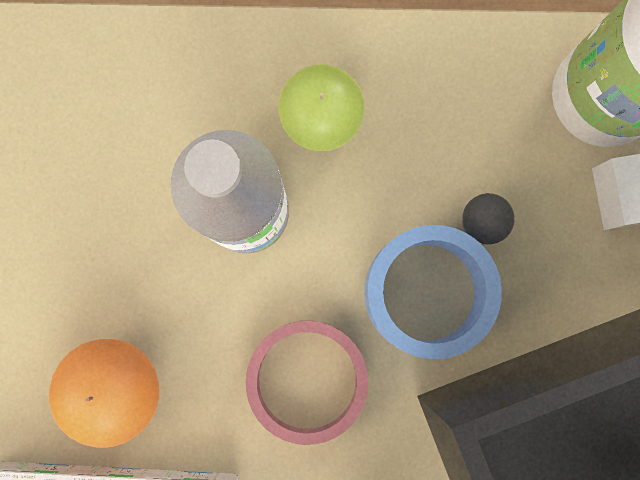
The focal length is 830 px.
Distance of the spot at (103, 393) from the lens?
22.8 inches.
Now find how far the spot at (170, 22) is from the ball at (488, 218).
11.8 inches.
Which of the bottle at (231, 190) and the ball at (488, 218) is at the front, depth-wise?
The bottle.
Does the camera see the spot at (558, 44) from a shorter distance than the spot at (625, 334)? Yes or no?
No.
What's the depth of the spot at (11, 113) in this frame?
26.2 inches.
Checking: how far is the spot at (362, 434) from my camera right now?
25.5 inches.
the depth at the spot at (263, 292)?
25.8 inches.
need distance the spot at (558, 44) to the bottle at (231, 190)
13.8 inches.
